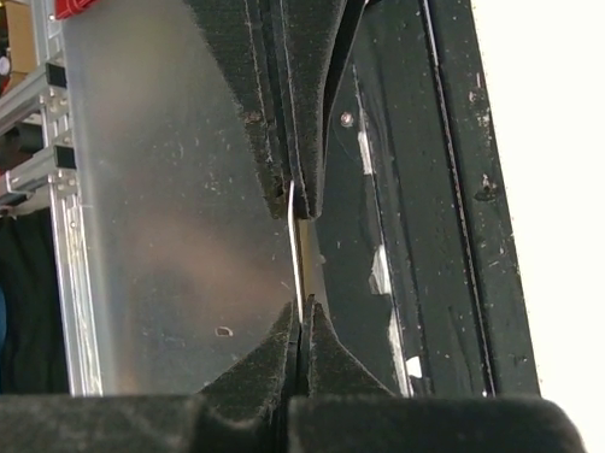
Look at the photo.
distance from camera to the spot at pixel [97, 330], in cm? Its depth is about 63.8cm.
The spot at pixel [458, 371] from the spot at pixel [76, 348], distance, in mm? My estimate is 543mm.
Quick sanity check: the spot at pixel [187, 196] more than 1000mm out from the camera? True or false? False.
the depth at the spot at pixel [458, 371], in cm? I'd say 33.6cm.
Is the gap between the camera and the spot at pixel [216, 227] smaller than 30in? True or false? True.
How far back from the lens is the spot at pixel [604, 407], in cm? Close to 27.7cm.
